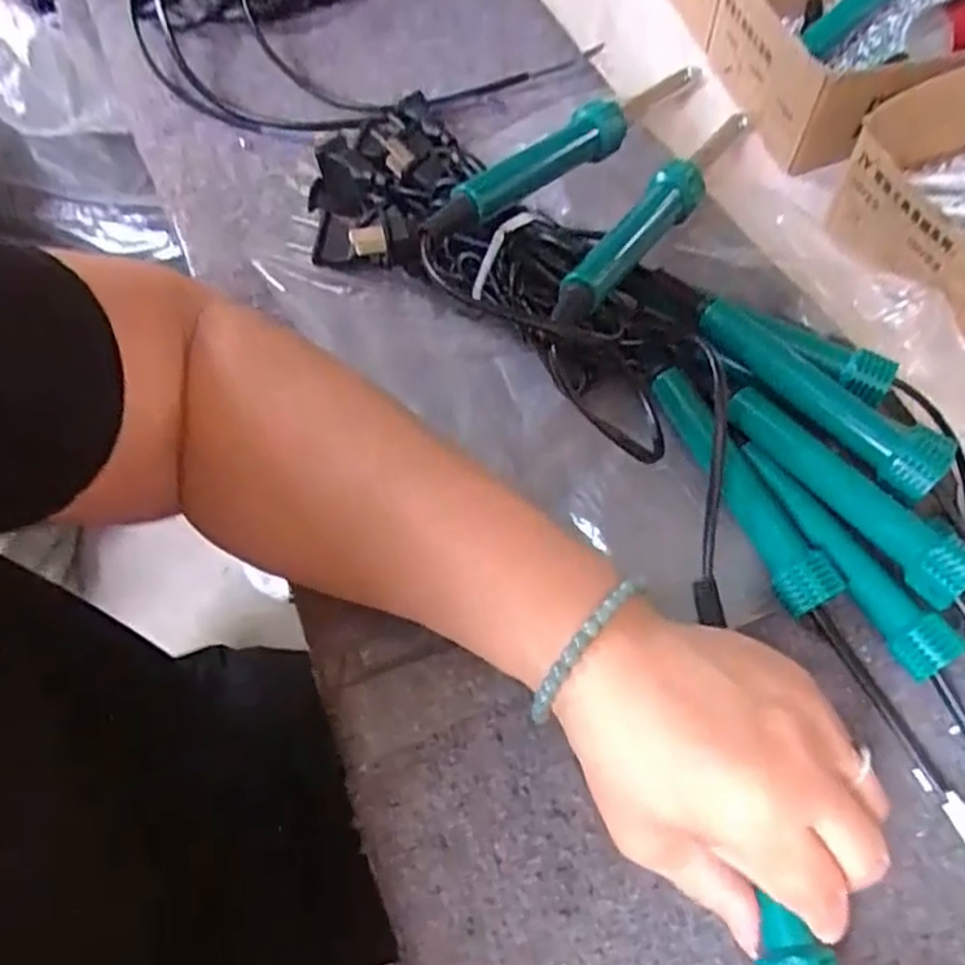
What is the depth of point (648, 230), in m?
0.336
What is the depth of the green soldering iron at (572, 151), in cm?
35.5
